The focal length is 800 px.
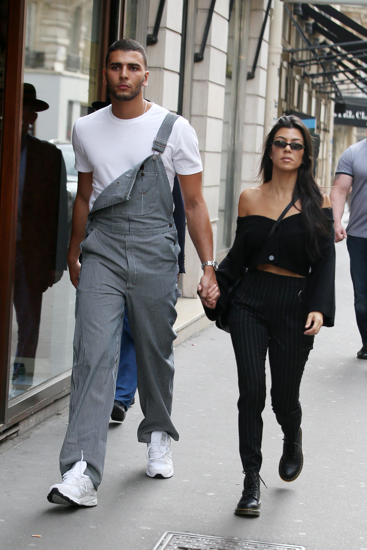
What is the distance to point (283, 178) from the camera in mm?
3811

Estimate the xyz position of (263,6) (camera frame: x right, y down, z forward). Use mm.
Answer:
(1216, -4099, 12172)

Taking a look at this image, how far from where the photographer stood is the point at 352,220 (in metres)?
7.11

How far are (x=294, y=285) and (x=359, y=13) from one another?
38.2 meters

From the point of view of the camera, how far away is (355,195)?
7172mm

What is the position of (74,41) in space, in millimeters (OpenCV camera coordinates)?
(-745, -1596, 5434)

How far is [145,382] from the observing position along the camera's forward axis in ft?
13.1

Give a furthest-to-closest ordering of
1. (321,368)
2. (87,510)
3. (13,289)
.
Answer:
(321,368) → (13,289) → (87,510)

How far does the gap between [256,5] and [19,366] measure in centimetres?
886

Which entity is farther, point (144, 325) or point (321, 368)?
point (321, 368)

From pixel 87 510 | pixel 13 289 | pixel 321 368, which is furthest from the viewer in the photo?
pixel 321 368

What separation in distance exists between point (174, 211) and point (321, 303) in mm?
928

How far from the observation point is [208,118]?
28.8 feet

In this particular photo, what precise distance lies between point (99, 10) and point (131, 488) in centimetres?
341

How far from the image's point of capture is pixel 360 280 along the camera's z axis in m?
7.06

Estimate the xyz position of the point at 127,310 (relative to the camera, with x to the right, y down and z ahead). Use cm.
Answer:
(-28, 17, 391)

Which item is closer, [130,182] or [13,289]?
[130,182]

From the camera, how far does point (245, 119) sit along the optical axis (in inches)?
482

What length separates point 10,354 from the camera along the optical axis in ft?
14.6

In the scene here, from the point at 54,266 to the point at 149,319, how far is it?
1.64 meters

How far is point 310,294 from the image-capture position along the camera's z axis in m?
3.68

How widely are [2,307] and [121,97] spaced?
4.33 ft
